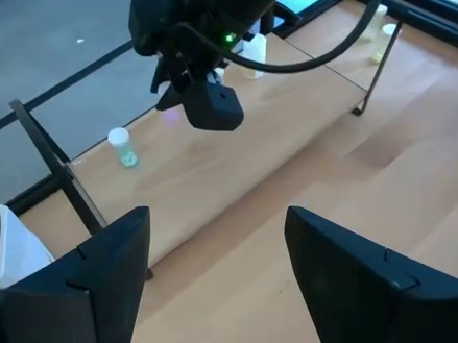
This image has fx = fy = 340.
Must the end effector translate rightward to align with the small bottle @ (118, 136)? No
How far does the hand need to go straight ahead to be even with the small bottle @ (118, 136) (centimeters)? Roughly 31.8 cm
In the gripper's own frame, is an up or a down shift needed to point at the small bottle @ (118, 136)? Down
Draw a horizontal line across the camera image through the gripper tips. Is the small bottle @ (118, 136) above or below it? Above
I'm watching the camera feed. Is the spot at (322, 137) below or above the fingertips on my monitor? Above
